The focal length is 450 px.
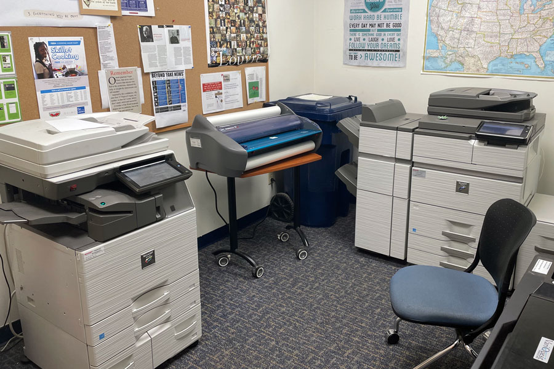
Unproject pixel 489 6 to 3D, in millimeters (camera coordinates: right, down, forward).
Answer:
(1444, -1213, 3059)

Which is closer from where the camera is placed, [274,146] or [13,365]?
[13,365]

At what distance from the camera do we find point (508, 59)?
307 cm

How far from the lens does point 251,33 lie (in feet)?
10.9

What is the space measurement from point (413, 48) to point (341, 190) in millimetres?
1238

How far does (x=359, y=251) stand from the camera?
127 inches

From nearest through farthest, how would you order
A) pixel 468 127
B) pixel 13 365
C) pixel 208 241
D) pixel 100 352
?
pixel 100 352 → pixel 13 365 → pixel 468 127 → pixel 208 241

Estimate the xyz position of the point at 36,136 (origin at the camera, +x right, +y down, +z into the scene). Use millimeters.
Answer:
(-937, -188, 1747)

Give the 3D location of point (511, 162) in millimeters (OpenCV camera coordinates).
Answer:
(1270, -118, 2430)

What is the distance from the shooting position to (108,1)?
2363mm

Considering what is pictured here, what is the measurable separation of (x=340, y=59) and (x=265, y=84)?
75 centimetres

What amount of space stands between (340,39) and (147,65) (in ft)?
6.00

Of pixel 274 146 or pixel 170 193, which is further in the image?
pixel 274 146

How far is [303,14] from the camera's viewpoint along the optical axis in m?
3.80

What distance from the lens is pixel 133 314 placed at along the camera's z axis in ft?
6.30

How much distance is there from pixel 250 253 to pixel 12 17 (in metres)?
1.98

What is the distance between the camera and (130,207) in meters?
1.80

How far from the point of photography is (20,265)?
79.4 inches

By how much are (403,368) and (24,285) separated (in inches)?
70.0

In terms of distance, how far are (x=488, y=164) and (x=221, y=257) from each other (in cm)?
174

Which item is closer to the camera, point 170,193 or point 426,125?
point 170,193

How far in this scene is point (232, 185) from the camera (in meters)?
2.83

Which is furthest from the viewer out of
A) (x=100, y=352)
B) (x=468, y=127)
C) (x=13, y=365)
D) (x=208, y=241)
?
(x=208, y=241)
